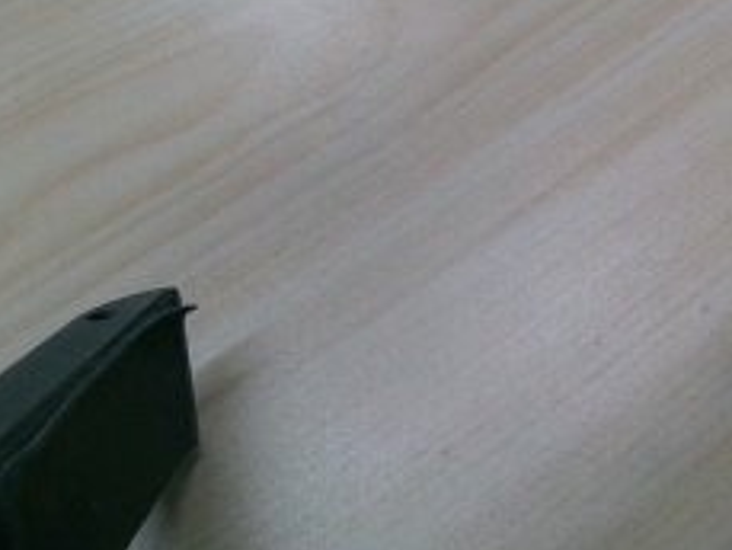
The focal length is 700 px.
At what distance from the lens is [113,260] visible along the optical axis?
0.121 metres

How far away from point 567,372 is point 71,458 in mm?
69

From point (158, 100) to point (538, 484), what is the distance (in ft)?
0.319

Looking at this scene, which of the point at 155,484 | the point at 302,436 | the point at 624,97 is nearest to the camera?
the point at 155,484

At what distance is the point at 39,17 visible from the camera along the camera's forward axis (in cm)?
14.9

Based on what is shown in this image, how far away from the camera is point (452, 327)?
0.109 meters

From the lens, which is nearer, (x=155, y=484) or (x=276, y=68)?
(x=155, y=484)

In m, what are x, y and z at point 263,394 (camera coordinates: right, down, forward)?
(-0.015, 0.018, 0.108)

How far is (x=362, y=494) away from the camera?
99 millimetres

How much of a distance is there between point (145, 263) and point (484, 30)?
0.078 metres

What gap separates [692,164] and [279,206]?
0.074 metres

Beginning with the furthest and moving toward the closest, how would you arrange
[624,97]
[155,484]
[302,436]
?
[624,97] > [302,436] > [155,484]

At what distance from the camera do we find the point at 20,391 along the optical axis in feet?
0.222

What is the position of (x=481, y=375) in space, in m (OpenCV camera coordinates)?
(0.018, 0.015, 0.105)

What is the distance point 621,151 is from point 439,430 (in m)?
0.060

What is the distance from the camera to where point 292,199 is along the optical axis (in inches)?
4.84

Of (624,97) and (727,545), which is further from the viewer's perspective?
(624,97)

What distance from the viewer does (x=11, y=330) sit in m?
0.117

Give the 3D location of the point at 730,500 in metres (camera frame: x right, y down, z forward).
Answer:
(0.052, 0.032, 0.093)

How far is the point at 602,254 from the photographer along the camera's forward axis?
0.369 feet

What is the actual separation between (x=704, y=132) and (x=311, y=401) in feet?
0.278

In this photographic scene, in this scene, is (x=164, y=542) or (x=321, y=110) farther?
(x=321, y=110)

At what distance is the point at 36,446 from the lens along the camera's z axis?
0.207 ft
